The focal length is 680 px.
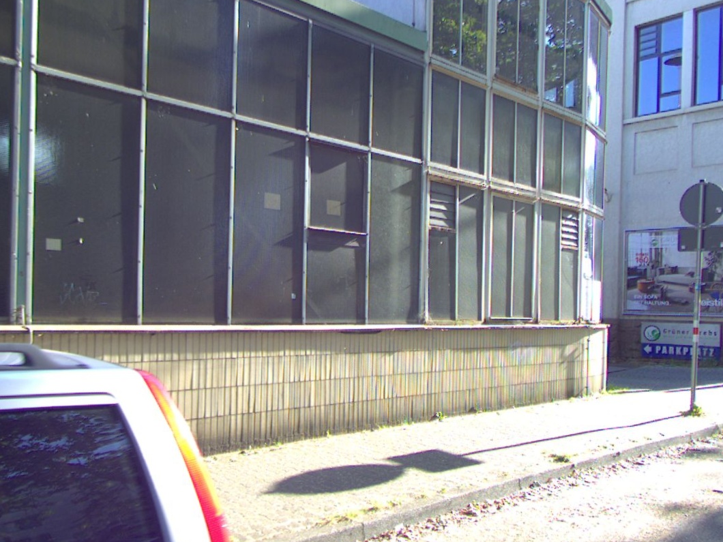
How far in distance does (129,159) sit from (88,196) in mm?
529

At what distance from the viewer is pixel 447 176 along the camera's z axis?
887 centimetres

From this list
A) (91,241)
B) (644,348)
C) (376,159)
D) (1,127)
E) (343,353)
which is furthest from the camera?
(644,348)

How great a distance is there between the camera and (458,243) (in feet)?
29.4

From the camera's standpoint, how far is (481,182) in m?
9.44

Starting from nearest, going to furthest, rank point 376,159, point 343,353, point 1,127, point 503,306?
point 1,127, point 343,353, point 376,159, point 503,306

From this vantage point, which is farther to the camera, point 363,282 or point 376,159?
point 376,159

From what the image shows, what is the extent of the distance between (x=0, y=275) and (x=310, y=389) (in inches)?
130

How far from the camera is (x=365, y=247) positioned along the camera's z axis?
9.18 metres

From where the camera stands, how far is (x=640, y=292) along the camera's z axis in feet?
72.6

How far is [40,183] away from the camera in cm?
487

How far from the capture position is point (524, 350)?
10056mm

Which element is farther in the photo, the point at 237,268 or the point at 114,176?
the point at 237,268

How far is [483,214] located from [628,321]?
14.4m

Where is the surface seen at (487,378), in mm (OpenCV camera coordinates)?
(1619, 1368, 9354)

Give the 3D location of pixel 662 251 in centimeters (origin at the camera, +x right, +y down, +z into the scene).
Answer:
(860, -51, 2182)

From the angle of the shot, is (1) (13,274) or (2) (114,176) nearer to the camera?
(1) (13,274)

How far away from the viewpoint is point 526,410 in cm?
940

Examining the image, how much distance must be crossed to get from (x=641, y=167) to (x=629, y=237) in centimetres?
203

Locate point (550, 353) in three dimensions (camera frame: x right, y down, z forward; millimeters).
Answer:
(2701, 1181, 10597)

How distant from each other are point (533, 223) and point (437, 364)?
3.06 metres

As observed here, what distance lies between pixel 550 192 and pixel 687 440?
12.6ft

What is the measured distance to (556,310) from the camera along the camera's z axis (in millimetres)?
11518
